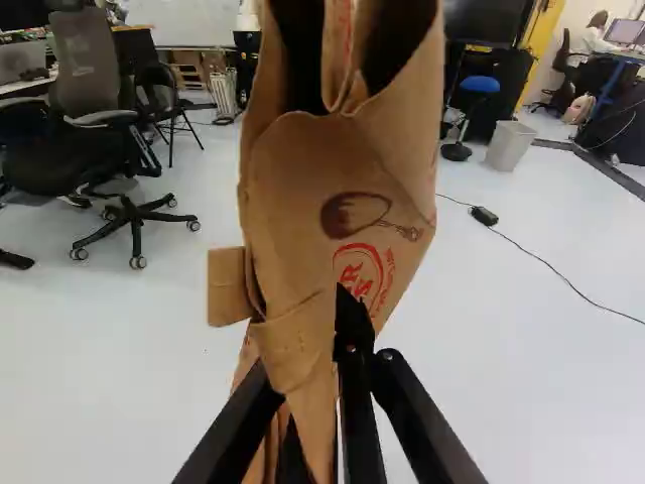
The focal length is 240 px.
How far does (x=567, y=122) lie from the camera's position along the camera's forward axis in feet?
12.47

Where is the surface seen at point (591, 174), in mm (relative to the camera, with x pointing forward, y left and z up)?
(2453, -2741, 815)

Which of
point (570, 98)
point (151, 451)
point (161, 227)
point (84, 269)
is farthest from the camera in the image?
point (570, 98)

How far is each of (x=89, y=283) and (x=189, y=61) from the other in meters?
5.06

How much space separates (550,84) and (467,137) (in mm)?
2863

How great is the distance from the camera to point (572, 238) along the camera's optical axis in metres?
1.62

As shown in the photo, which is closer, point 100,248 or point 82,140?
point 82,140

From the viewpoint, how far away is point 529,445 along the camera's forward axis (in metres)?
0.78

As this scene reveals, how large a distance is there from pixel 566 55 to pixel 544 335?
521.1cm

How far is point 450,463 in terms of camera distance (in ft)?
0.26

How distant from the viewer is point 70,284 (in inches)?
47.44

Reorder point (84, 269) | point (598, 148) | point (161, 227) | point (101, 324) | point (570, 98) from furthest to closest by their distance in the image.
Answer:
point (570, 98) → point (598, 148) → point (161, 227) → point (84, 269) → point (101, 324)

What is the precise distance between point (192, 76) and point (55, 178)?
4944 mm

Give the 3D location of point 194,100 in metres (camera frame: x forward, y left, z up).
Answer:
(4.191, 2.409, 2.668)

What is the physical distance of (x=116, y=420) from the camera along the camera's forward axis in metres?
0.80

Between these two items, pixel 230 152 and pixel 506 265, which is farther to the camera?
pixel 230 152

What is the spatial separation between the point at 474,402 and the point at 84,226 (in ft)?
7.76

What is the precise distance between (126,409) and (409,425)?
1.15 metres

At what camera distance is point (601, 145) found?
274.8cm

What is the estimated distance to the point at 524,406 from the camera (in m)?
0.87

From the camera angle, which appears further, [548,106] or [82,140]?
[548,106]

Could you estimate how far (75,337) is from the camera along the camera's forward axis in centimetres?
100.5

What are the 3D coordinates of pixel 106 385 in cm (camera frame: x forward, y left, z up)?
(87.7, 84.1, -49.9)
